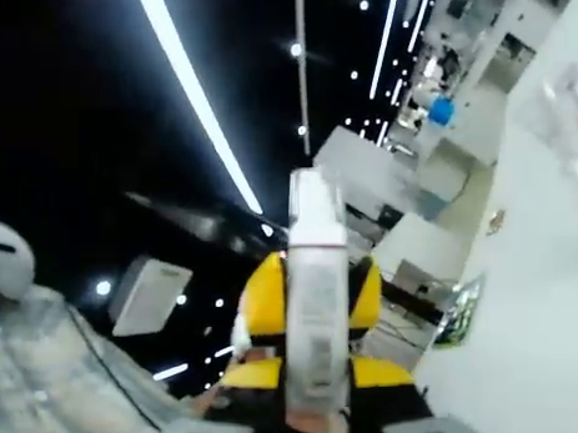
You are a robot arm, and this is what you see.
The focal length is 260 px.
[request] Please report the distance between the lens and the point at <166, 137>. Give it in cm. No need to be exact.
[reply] 223
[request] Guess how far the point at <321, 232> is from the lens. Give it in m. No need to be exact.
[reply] 0.13
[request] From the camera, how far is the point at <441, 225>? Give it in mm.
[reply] 3336
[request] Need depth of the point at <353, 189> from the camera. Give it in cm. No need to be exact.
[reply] 464
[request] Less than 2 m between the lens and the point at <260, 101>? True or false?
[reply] False.
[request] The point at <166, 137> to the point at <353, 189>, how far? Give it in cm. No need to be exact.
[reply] 337
